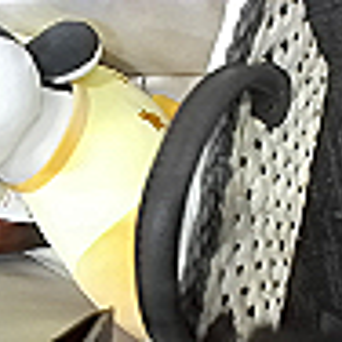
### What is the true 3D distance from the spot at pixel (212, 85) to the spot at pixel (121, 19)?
My estimate is 6.7 inches.

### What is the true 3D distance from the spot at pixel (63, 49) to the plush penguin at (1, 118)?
My estimate is 3.0 inches.

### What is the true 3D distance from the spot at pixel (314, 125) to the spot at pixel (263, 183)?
My estimate is 3.8 inches.

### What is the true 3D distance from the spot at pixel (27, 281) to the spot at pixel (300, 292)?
My estimate is 10.6 inches.

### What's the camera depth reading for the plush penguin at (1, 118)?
Looks like 6.5 inches.

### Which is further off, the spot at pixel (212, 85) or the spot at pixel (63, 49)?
The farther one is the spot at pixel (63, 49).

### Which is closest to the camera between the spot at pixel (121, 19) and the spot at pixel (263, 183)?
That's the spot at pixel (263, 183).

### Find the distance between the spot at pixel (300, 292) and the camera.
Somewhere near 10.2 inches.

